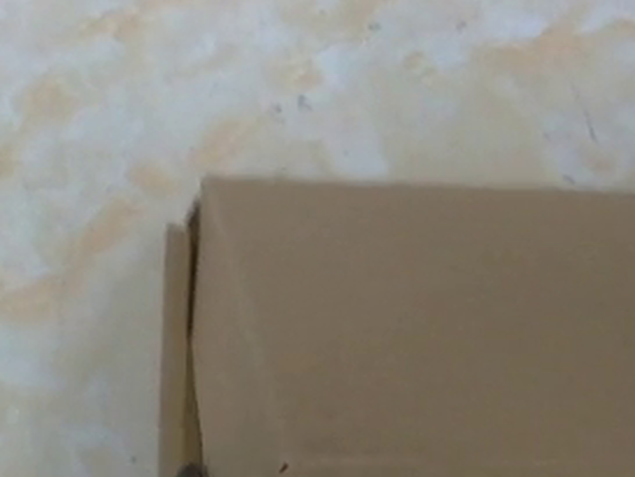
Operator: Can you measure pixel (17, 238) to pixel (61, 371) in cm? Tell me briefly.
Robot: A straight line from pixel (17, 238) to pixel (61, 371) would be 3.3 centimetres long.
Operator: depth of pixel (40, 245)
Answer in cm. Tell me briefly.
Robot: From the viewpoint of this photo, pixel (40, 245) is 22.5 centimetres away.
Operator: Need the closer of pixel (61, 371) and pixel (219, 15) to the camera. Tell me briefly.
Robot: Of pixel (61, 371) and pixel (219, 15), the camera is closer to pixel (61, 371).
